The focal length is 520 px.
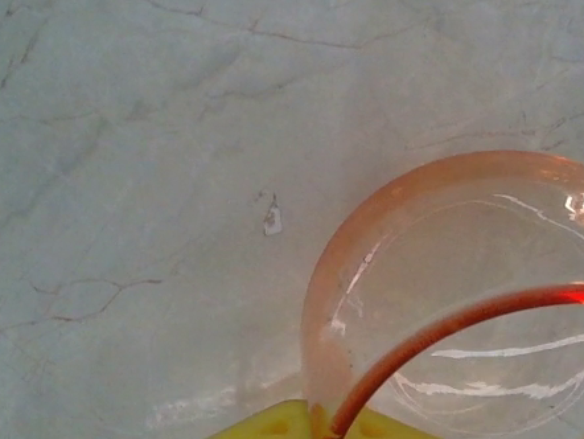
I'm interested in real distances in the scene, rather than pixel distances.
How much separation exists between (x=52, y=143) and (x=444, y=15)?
11.6 centimetres

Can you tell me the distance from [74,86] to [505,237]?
131 millimetres

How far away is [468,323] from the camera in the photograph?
15.8cm

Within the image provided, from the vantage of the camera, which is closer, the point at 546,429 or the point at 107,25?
the point at 107,25

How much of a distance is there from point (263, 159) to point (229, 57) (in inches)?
1.16

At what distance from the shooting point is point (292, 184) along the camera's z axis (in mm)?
151

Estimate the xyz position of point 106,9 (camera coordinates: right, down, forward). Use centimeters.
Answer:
(-5.0, -5.6, 14.3)

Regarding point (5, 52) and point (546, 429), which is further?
point (546, 429)

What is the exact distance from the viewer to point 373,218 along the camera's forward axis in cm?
15.6

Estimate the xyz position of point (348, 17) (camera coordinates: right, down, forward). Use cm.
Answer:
(1.6, -5.6, 14.5)

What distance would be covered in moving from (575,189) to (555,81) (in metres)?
0.033

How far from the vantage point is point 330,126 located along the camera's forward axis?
5.87 inches

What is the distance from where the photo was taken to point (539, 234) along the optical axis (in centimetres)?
15.4

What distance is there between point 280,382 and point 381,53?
0.102m

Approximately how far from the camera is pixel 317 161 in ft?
0.494

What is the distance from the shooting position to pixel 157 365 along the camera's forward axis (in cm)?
15.7

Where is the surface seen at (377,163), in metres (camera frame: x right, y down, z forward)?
(0.025, -0.016, 0.151)

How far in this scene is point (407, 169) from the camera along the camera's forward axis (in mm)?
152

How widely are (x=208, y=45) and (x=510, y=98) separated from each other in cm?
8.8

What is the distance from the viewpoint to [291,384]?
6.27 inches
